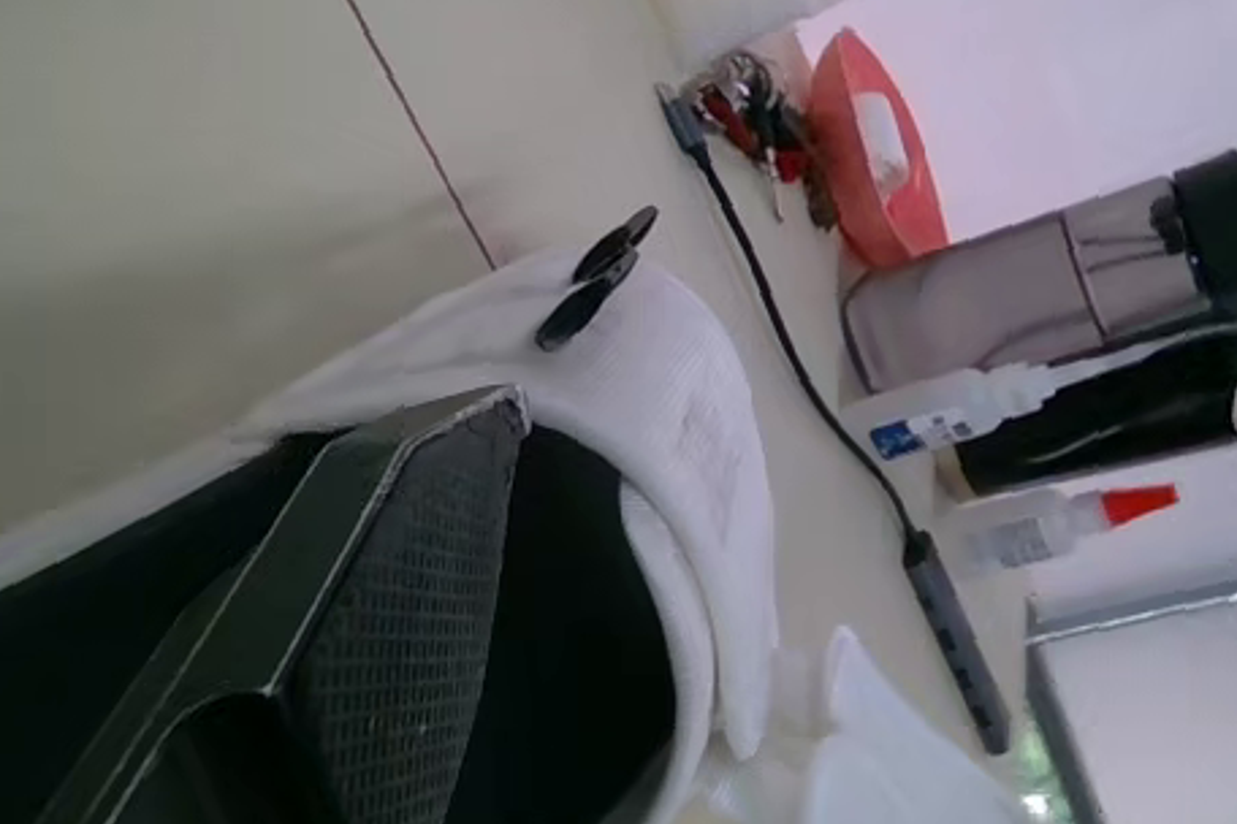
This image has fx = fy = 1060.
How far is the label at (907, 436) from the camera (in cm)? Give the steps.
Real span ≈ 4.6 cm
Edges: (875, 444), (968, 422)
Span in the image = √((968 − 875)² + (444 − 422)²) = 96 px
Depth = focal length × real span ÷ span in the image = 1060 × 4.6 ÷ 96 = 50.8 cm
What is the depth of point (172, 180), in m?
0.173
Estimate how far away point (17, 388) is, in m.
0.137
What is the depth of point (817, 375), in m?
0.488
